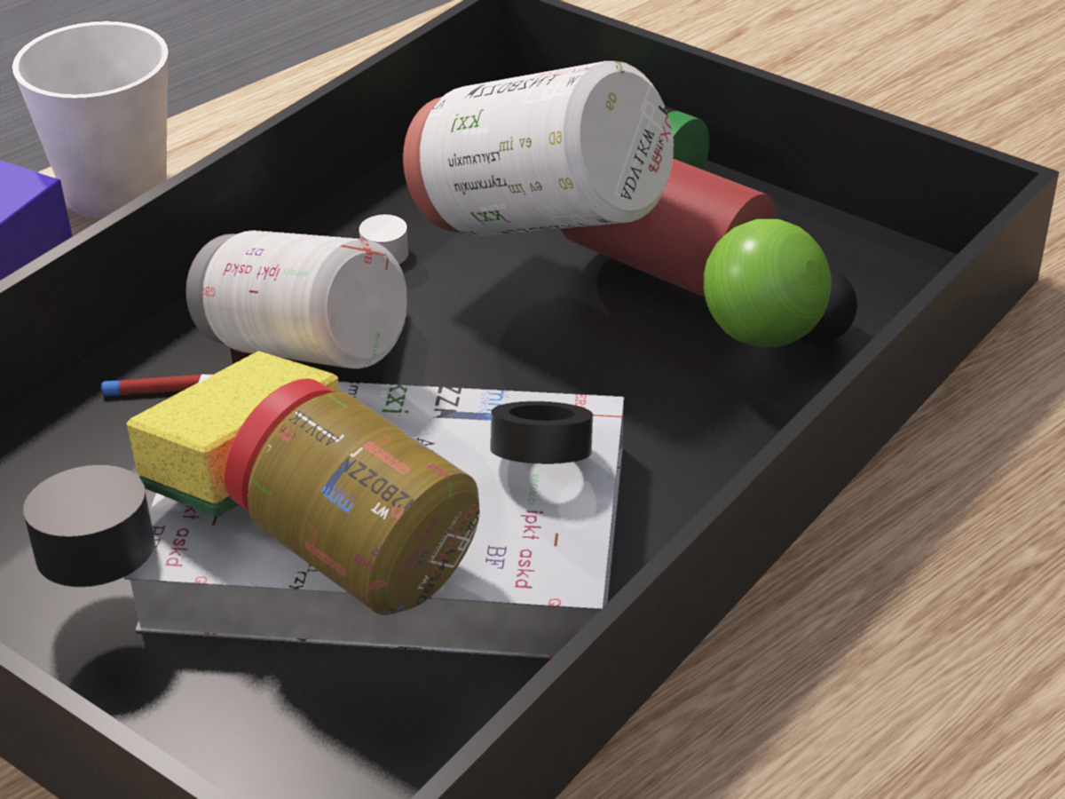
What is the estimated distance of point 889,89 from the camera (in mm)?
1255

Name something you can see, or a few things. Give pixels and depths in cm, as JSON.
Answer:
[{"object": "cap", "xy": [387, 234], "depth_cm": 109.1}]

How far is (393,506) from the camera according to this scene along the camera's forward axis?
0.783 metres

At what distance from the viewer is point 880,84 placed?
4.134 feet

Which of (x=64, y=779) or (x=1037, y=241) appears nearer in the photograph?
(x=64, y=779)

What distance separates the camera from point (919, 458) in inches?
37.97

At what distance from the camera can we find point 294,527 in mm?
806

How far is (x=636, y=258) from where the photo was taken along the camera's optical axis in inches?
41.08

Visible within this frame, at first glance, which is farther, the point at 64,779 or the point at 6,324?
the point at 6,324

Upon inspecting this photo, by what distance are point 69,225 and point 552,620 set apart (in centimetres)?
43.9

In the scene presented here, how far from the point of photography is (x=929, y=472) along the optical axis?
956 millimetres

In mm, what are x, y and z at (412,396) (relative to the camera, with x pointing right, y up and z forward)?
(-62, 2, 949)

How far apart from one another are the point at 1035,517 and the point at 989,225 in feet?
0.546

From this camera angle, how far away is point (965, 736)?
0.821 meters

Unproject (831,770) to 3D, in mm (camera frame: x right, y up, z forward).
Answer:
(130, -162, 807)

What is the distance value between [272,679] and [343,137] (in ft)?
1.359

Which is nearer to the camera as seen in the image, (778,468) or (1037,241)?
(778,468)

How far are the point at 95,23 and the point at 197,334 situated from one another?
0.763ft
